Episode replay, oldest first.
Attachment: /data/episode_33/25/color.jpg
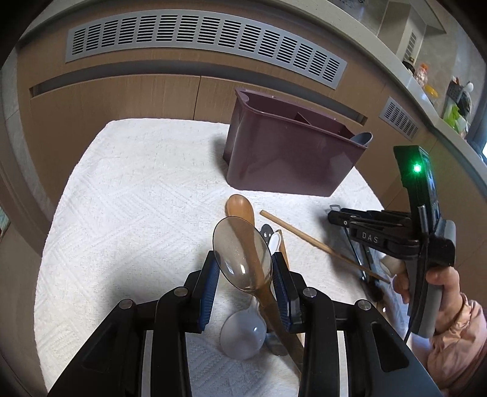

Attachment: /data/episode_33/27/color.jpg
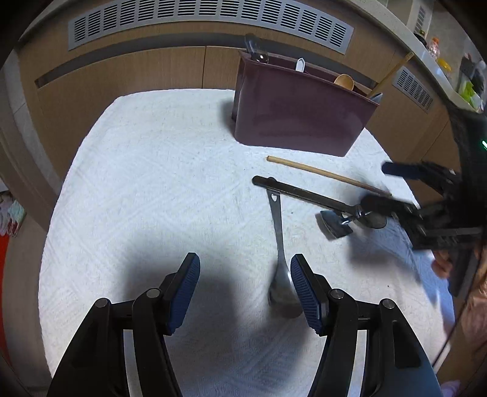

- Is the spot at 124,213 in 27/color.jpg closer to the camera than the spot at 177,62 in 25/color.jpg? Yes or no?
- Yes
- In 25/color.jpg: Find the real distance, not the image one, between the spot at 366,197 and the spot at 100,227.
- Approx. 0.437 m
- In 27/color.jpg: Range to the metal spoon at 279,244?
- Approx. 0.153 m
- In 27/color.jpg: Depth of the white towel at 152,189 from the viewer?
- Approx. 0.160 m
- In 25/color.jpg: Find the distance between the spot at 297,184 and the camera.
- Approx. 0.245 m
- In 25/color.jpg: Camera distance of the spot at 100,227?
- Approx. 0.145 m
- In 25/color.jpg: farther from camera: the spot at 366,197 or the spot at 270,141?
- The spot at 366,197
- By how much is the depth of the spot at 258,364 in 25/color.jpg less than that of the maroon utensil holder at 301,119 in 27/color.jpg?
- 0.085 m
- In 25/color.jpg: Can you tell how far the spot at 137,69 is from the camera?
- Approx. 0.236 m
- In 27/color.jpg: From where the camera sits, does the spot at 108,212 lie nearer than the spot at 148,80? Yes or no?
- Yes
